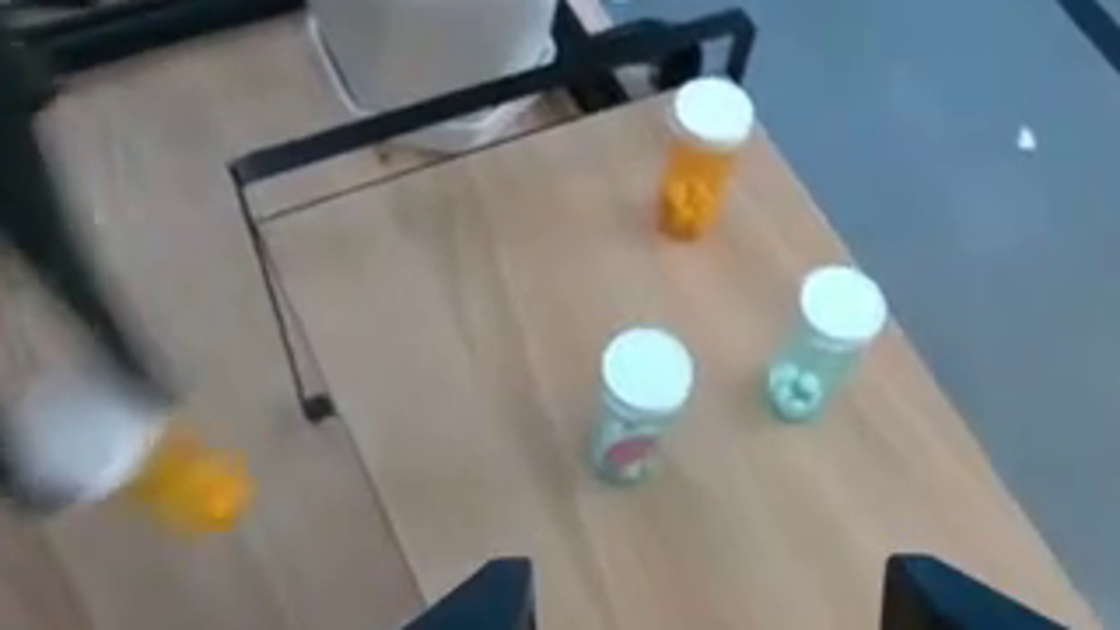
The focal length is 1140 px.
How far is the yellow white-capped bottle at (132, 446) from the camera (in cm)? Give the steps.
Actual size ≈ 2.3 cm
Opposite edges: (122, 495), (143, 396)
Apparent size = √((143 - 122)² + (495 - 396)²) = 101 px
Depth = focal length × actual size / apparent size = 1140 × 2.3 / 101 = 26.0 cm
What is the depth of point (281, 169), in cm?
37.7
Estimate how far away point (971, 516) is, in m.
0.382
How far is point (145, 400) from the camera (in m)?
0.251
